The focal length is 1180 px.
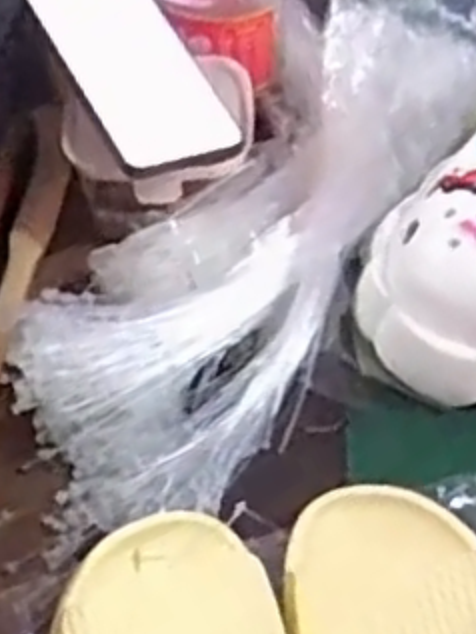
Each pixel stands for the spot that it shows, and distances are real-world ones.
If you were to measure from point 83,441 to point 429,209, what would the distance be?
8.88 inches

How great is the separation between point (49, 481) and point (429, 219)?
24.5 centimetres

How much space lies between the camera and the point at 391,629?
1.562 feet

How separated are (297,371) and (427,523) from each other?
0.114 meters

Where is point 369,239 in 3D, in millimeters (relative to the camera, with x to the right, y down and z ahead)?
(74, -43, 664)

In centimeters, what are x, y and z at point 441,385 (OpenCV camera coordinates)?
(10.7, 3.6, 61.7)

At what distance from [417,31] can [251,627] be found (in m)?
0.466

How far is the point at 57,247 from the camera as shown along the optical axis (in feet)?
2.407

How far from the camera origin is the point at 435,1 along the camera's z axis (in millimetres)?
867

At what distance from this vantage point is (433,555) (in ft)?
1.747

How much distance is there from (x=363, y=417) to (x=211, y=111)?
0.670 ft

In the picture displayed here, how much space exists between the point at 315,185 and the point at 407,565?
0.261m

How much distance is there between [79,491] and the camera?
58.1cm

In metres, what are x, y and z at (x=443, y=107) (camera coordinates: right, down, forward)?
(0.129, -0.131, 0.748)

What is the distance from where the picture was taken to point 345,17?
802 mm

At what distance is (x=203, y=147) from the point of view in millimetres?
673

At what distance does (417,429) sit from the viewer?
0.612m

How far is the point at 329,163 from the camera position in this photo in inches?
27.72
